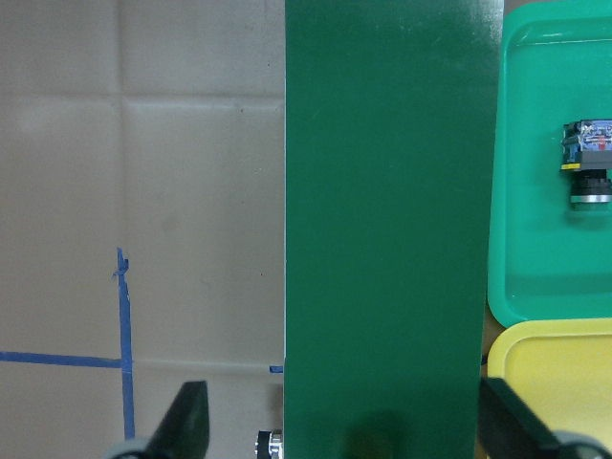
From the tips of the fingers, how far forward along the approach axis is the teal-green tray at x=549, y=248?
22.6 cm along the approach axis.

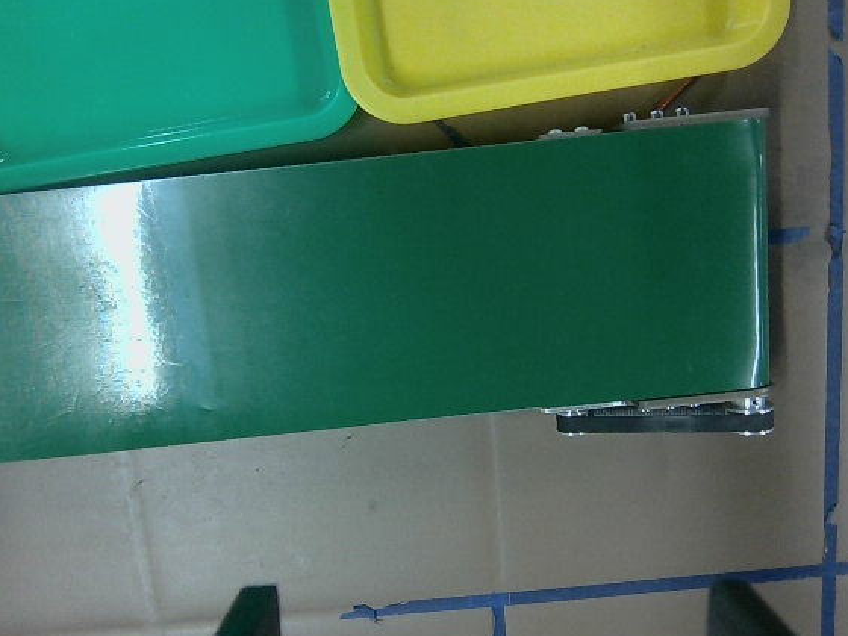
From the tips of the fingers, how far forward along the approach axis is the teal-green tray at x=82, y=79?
28.8 cm along the approach axis.

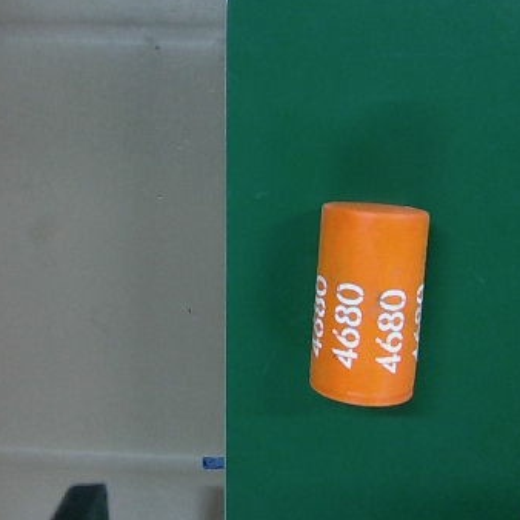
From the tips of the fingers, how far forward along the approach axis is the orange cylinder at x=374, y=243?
13.5 cm along the approach axis.

